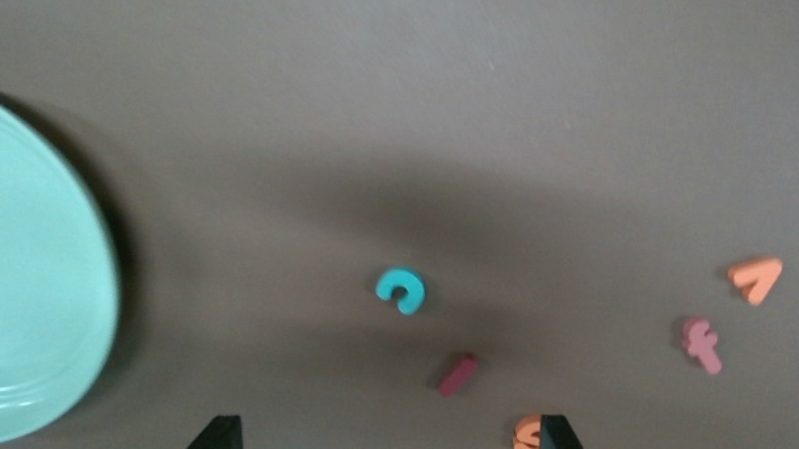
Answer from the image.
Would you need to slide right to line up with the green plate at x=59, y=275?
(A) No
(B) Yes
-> A
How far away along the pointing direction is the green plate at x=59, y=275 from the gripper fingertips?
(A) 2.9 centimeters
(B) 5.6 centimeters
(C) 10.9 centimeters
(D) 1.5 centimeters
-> C
